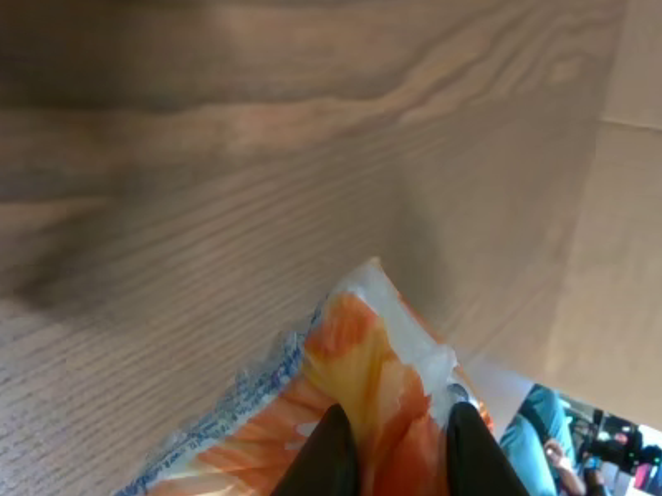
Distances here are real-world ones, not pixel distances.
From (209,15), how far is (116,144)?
1.70 inches

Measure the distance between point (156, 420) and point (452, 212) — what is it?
211 millimetres

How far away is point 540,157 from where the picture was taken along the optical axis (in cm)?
45.2

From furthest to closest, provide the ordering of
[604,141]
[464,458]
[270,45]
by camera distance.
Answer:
1. [604,141]
2. [270,45]
3. [464,458]

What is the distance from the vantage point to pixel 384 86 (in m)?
0.225

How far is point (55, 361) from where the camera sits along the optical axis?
14.2 cm

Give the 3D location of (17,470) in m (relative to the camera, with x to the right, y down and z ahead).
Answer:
(-0.078, 0.055, 0.142)

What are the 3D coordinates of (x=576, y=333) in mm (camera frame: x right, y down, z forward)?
(351, 122, 735)

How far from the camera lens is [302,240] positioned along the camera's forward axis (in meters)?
0.210

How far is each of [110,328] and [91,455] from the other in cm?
3.9

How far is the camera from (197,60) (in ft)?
0.488

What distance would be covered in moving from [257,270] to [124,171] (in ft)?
0.210

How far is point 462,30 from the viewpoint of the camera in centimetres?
26.7

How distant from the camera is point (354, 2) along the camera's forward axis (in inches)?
7.63

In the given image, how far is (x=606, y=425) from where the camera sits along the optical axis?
6.444 ft

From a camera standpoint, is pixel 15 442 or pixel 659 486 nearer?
pixel 15 442

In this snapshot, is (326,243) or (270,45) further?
(326,243)

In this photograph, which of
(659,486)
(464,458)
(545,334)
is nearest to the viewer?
(464,458)

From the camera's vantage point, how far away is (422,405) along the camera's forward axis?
85mm

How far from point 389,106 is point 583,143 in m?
0.433

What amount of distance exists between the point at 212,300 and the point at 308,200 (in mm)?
52

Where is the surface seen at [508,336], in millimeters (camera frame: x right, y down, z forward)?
(184, 92, 540)

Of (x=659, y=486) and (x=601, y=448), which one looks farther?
(x=659, y=486)
